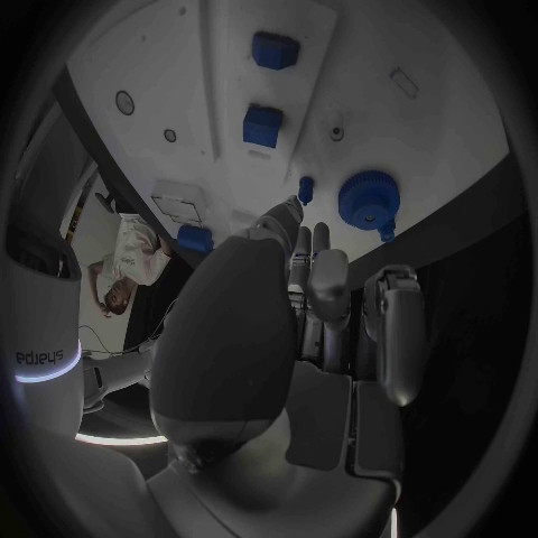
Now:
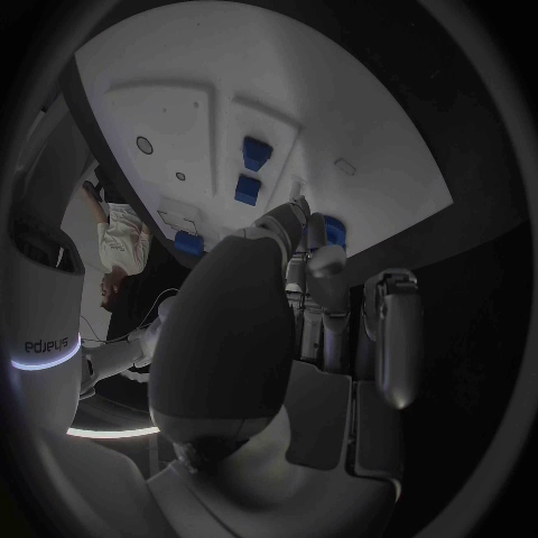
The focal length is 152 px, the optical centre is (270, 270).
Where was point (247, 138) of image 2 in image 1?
[258, 34]
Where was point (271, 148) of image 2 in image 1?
[298, 45]
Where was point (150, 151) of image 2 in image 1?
[132, 110]
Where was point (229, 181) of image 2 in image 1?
[234, 122]
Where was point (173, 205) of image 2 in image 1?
[169, 188]
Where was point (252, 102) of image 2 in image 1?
out of view
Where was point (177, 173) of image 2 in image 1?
[165, 131]
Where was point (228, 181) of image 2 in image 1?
[233, 123]
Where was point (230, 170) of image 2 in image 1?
[234, 102]
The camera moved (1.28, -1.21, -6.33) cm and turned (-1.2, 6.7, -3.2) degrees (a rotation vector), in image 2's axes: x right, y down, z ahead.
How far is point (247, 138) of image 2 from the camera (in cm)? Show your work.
Match in image 1: (258, 34)
Lens distortion: too large to triangulate
Depth ≈ 10.1 cm
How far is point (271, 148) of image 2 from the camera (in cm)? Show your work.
Match in image 1: (298, 45)
Lens distortion: too large to triangulate
Depth ≈ 10.5 cm
